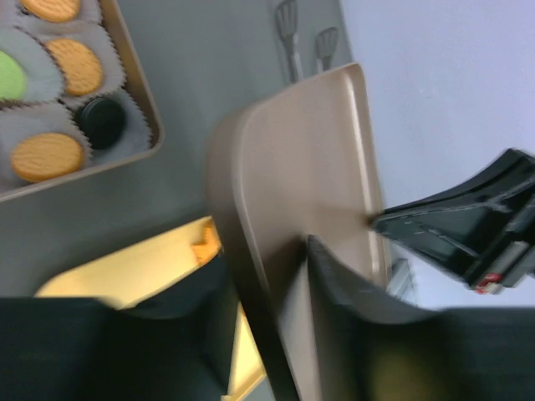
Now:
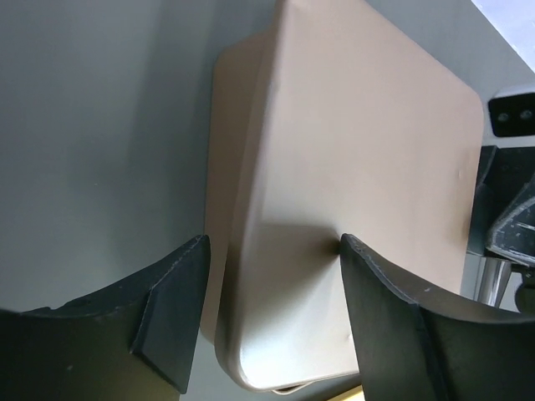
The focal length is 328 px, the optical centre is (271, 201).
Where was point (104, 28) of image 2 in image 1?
out of view
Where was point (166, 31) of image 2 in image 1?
out of view
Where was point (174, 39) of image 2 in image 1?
out of view
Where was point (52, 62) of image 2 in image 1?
out of view
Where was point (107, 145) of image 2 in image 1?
out of view
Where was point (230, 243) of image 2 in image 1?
moved
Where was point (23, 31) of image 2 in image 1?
out of view
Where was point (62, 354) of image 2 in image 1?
on the gripper
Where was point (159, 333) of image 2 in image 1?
on the gripper
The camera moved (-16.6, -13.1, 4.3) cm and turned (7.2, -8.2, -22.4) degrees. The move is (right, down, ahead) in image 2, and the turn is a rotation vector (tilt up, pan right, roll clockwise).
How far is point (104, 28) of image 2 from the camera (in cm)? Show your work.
In image 1: out of view, so can't triangulate
Depth by eye ≈ 14.4 cm
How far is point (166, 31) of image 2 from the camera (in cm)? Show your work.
In image 1: out of view, so can't triangulate
Depth by eye ≈ 16.1 cm
